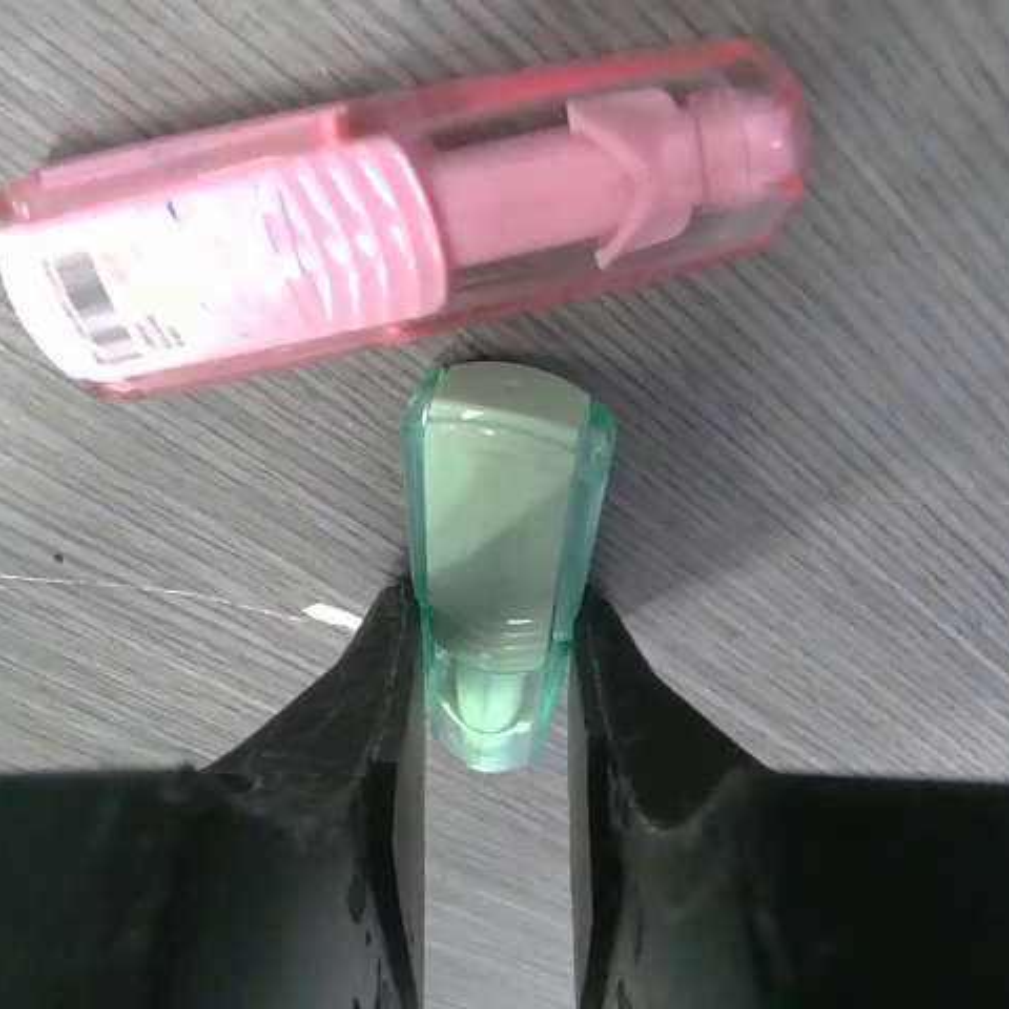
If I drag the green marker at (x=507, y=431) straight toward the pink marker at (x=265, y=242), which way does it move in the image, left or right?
Left.

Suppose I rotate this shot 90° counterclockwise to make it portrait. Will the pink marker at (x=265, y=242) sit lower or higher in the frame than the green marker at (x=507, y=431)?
Lower.

